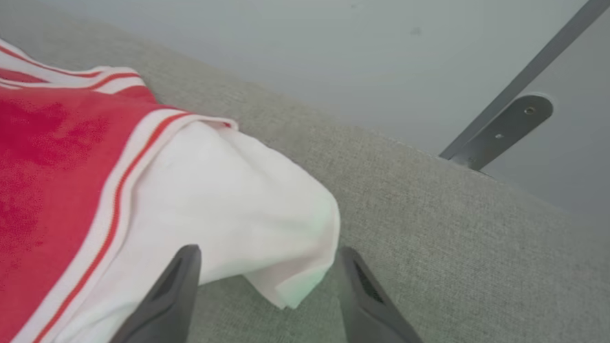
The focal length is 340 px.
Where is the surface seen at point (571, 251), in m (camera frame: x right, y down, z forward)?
(0.170, 0.052, 0.232)

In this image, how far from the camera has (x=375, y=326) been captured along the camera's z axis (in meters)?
0.08

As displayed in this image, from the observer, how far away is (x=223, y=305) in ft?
0.52

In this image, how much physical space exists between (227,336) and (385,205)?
11.7 centimetres

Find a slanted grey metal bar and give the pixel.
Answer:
[512,121]

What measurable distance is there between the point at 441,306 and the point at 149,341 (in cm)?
16.8

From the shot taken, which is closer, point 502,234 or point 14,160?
point 14,160

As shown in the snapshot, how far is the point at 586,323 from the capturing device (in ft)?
0.70

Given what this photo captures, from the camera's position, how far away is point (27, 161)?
0.507 feet

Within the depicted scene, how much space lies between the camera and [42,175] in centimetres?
15.3

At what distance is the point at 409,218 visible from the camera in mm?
211

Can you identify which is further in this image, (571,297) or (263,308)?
(571,297)

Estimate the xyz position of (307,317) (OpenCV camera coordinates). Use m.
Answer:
(0.001, 0.073, 0.166)

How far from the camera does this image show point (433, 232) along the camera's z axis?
212 millimetres

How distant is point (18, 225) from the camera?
0.461 feet

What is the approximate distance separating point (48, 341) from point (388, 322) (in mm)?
135

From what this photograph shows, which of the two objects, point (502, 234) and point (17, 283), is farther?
point (502, 234)
